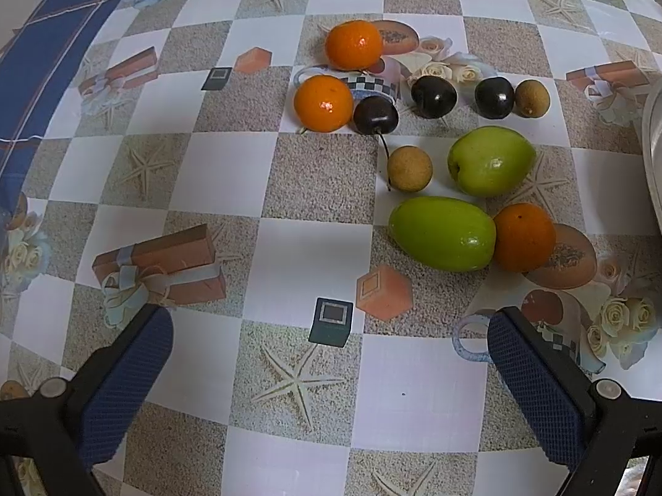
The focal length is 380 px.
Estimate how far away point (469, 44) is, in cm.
26.5
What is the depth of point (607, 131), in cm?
21.7
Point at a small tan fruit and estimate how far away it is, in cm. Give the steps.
Position in the image: (411, 169)
Edge pixels: (387, 169), (432, 169)
Size in pixels = 432 − 387 = 45 px
Actual size ≈ 2.5 cm
Distance = focal length × actual size ÷ size in pixels = 380 × 2.5 ÷ 45 = 21.1 cm
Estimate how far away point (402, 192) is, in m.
0.220
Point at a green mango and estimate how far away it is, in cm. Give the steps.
Position in the image: (445, 233)
Edge pixels: (434, 267), (448, 198)
Size in pixels = √((448 − 434)² + (267 − 198)²) = 70 px
Actual size ≈ 3.5 cm
Distance = focal length × actual size ÷ size in pixels = 380 × 3.5 ÷ 70 = 19.0 cm
